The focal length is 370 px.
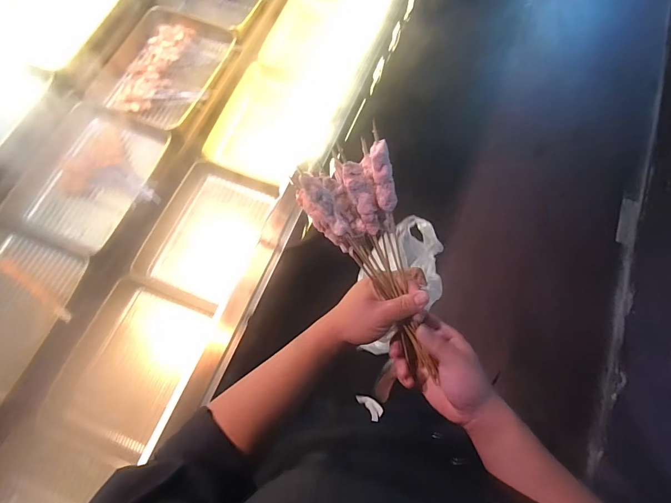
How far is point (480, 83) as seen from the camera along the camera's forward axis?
71.70 inches

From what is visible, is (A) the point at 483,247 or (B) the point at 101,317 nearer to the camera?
(B) the point at 101,317

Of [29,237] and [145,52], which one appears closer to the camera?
[29,237]

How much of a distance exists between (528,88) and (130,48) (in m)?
1.807

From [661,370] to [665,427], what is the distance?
7.67 inches

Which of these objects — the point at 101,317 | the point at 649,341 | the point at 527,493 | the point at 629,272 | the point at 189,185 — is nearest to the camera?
the point at 527,493

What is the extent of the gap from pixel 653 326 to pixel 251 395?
166.6 cm

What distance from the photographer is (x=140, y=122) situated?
2.886ft

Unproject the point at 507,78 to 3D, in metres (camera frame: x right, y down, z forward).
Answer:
(0.874, -0.880, 1.870)

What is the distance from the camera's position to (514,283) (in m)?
1.743

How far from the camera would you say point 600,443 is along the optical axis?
4.899ft

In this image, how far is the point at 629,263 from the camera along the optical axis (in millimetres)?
1711

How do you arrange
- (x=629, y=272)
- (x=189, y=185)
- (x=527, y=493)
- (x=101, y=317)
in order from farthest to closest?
1. (x=629, y=272)
2. (x=189, y=185)
3. (x=101, y=317)
4. (x=527, y=493)

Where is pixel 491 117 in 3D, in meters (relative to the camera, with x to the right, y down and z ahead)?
(0.772, -0.662, 1.822)

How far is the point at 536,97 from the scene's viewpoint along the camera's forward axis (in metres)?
1.890

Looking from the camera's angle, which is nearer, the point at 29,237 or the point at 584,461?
the point at 29,237

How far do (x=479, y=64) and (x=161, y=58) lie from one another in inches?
58.83

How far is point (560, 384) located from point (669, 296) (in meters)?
0.541

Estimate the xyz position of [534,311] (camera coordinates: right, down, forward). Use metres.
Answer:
(0.919, 0.278, 1.697)

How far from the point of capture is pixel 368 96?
108.4 cm

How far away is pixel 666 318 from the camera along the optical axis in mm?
1385

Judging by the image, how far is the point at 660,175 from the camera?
6.113 ft

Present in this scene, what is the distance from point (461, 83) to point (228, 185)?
1.352 m
